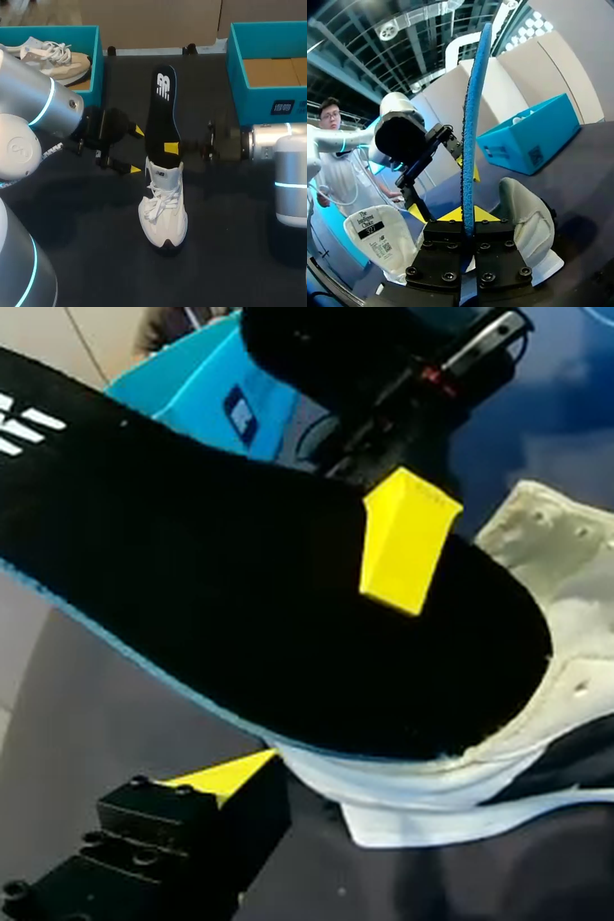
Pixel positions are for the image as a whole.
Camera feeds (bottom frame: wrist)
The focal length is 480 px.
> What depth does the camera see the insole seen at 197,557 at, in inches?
Its depth is about 4.5 in.
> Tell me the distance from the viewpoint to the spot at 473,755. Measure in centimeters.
I'd say 13.4 cm.
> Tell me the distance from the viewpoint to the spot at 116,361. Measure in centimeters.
206.7 cm.
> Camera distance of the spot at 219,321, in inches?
23.5 in or so.
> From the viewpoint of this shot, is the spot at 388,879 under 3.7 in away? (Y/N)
N.
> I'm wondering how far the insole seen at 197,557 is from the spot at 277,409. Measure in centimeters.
roughly 47.4 cm
